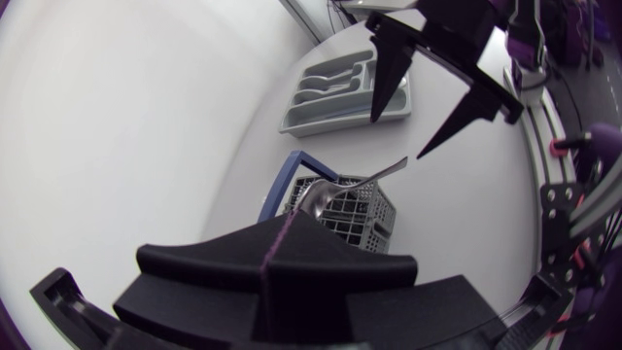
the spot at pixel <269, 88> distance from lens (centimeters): 100.3
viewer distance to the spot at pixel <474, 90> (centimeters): 12.6
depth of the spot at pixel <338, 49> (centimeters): 79.3
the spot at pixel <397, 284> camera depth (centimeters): 3.7
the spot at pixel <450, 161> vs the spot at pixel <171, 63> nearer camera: spot at pixel <450, 161>
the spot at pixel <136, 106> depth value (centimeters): 54.9
